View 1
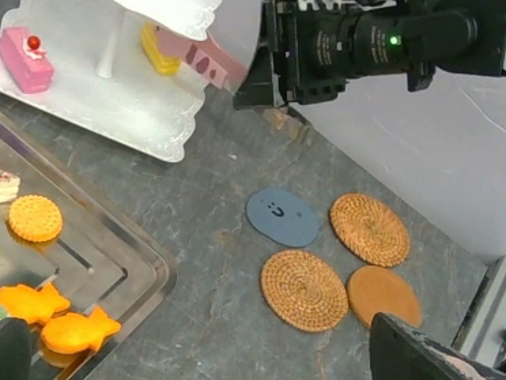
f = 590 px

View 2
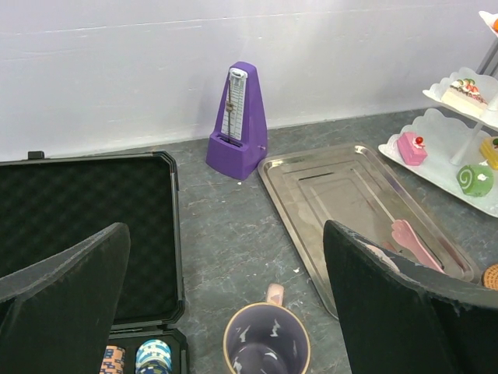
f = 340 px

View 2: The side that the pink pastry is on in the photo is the right.
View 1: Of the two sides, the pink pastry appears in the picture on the left.
